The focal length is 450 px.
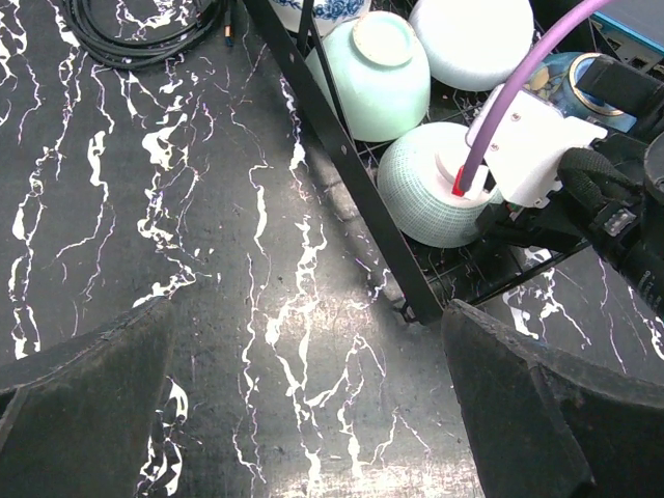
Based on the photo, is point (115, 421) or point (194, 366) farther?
point (194, 366)

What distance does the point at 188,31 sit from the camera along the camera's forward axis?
16.85 inches

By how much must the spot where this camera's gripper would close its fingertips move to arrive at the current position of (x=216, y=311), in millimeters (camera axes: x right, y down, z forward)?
(-86, 32, 214)

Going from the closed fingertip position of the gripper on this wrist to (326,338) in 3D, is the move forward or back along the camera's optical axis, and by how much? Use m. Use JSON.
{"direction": "forward", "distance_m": 0.222}

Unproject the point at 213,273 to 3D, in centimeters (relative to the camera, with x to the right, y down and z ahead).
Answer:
(-9.9, 2.0, 37.1)

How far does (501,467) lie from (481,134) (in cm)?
20.1

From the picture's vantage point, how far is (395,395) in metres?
0.367

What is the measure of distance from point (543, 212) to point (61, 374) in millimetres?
298

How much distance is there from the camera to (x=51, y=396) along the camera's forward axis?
0.253ft

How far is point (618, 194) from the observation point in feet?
0.867

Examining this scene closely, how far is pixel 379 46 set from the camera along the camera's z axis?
362 millimetres

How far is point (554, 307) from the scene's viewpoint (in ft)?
1.360

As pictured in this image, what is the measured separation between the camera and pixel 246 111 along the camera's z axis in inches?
16.53

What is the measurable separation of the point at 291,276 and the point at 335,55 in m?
0.185

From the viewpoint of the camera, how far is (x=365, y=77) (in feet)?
1.218

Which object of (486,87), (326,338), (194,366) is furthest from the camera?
(486,87)

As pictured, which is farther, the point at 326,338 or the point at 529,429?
the point at 326,338

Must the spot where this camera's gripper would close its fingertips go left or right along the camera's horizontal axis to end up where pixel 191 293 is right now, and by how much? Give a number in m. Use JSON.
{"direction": "left", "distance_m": 0.107}

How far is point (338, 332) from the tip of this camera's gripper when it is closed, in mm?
231

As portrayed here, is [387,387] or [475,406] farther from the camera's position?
[387,387]

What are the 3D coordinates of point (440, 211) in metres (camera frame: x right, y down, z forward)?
(0.088, -0.031, 0.368)

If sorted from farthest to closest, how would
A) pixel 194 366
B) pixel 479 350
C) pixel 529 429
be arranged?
pixel 194 366
pixel 479 350
pixel 529 429

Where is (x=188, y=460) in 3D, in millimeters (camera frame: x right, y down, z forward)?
(-107, 158, 328)

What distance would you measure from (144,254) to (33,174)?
119 mm

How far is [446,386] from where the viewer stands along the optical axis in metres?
0.376

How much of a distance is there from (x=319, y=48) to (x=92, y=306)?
0.892 feet

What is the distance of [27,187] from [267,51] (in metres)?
0.253
